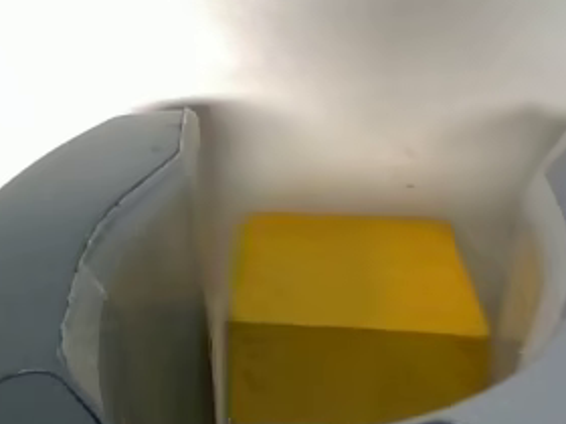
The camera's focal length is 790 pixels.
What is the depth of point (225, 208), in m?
0.158
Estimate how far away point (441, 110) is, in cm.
14.5
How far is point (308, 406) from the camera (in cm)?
12.4
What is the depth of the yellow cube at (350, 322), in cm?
12.1
